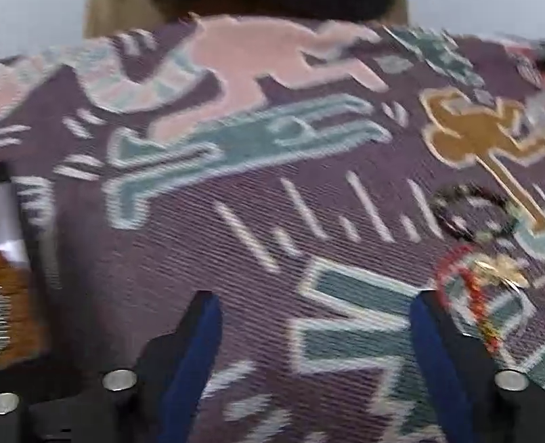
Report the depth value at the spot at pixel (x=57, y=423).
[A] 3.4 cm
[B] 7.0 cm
B
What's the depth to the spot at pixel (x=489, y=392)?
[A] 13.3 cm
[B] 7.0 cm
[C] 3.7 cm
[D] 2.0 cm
B
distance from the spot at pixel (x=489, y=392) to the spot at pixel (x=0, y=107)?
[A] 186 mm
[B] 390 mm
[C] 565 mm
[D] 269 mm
B
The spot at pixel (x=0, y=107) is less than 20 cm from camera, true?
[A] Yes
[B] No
B
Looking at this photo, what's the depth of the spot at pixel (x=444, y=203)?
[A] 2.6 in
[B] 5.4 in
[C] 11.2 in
C
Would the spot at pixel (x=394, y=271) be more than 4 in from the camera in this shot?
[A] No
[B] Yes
B
